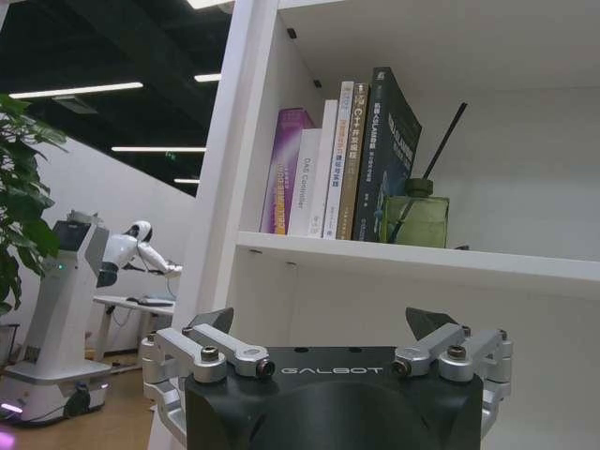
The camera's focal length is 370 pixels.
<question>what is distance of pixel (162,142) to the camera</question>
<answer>About 668.5 centimetres.</answer>
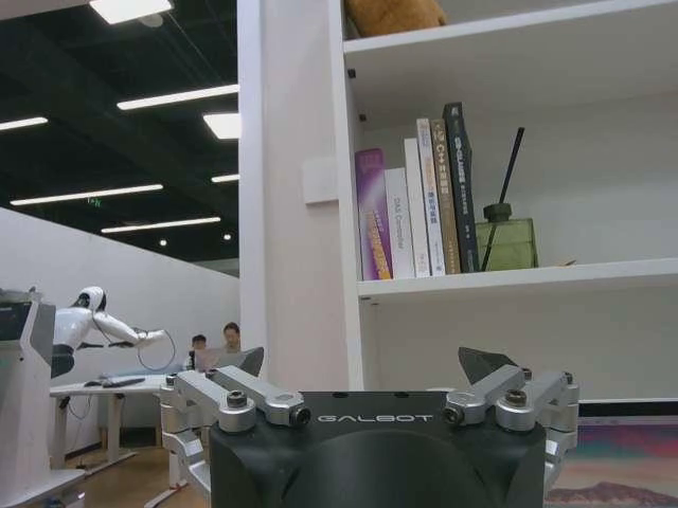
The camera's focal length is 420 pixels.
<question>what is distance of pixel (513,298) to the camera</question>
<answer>About 71.3 centimetres.</answer>
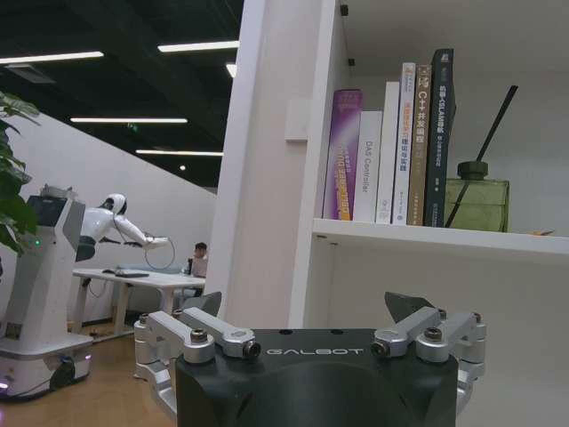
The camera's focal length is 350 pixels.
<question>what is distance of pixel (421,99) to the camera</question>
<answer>About 47.4 centimetres.</answer>
